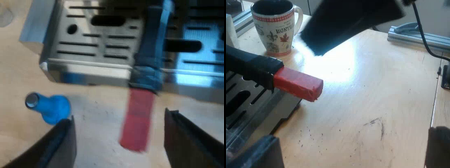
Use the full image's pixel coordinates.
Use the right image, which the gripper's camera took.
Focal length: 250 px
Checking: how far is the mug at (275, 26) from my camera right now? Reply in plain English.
From the lens, the mug at (275, 26) is about 48.2 cm away.
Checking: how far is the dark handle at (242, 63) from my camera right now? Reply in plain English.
From the lens, the dark handle at (242, 63) is about 25.5 cm away.
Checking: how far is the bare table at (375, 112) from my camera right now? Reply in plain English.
From the lens, the bare table at (375, 112) is about 42.2 cm away.
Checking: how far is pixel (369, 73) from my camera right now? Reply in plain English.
From the lens, pixel (369, 73) is about 50.7 cm away.
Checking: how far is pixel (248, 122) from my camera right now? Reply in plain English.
From the lens, pixel (248, 122) is about 32.6 cm away.
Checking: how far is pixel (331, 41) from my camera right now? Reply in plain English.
From the lens, pixel (331, 41) is about 20.4 cm away.
